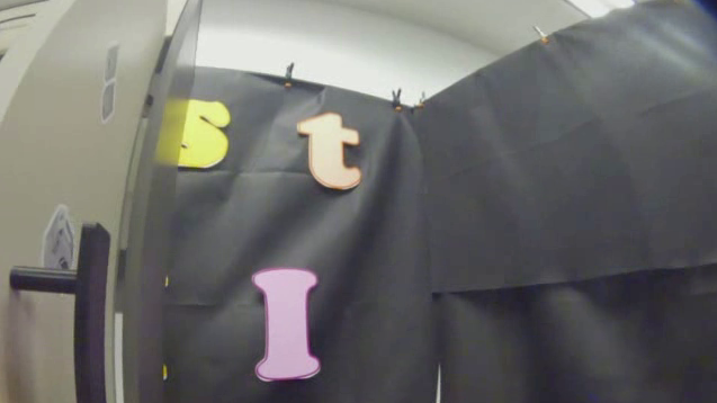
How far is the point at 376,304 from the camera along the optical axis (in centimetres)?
93.3

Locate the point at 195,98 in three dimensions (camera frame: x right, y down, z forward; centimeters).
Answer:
(-46.1, -38.0, 97.7)

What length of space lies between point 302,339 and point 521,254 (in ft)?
1.92

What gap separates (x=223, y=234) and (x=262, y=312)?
239mm

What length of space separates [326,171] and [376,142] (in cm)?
23.1

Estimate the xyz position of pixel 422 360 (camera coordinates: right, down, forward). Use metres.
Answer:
(0.202, 0.490, 0.914)

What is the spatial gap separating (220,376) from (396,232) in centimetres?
65.6

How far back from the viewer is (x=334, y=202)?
100.9cm

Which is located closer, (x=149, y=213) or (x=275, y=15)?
(x=149, y=213)

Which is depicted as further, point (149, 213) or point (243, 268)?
point (243, 268)

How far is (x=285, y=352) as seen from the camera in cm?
76.9

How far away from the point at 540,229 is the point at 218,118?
907 mm

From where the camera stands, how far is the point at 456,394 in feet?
2.71

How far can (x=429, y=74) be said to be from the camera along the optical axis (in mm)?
1506

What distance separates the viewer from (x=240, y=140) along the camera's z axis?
3.209ft

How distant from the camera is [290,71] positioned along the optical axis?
3.858 feet

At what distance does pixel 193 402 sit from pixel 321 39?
1.50 meters

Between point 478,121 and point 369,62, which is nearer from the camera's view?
point 478,121

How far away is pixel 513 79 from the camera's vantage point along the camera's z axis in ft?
3.01

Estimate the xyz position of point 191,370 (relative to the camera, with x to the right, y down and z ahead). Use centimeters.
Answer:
(-37.4, 43.3, 67.0)

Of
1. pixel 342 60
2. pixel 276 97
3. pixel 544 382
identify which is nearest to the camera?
pixel 544 382

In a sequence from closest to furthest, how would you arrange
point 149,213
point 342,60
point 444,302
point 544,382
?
point 149,213
point 544,382
point 444,302
point 342,60

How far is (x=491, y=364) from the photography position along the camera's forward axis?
2.536 ft
